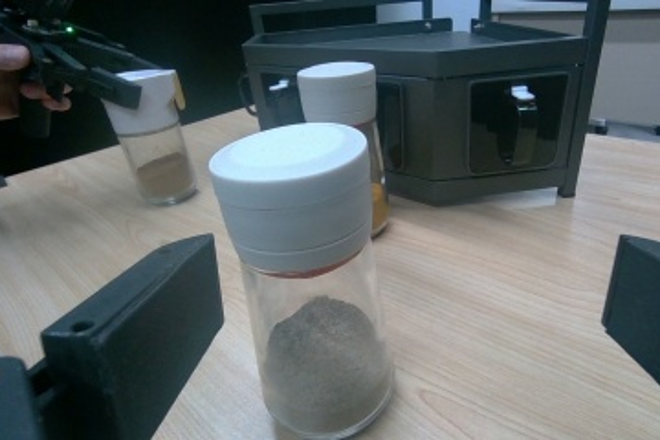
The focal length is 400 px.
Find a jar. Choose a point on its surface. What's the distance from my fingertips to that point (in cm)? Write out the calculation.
Where the fingertips would meet: pixel (405, 244), depth ≈ 11.2 cm
Jar: pixel (290, 176), depth ≈ 13.0 cm
Forward = object depth − fingertip depth = 13.0 − 11.2 = 1.8 cm
Right of the fingertips ≈ -3.6 cm
Down from the fingertips ≈ -2.1 cm
Distance = √(forward² + right² + down²) = √(1.8² + (-3.6)² + (-2.1)²) = 4.5 cm
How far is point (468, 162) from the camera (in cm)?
37.1
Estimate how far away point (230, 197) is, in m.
0.14
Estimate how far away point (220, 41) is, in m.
1.23
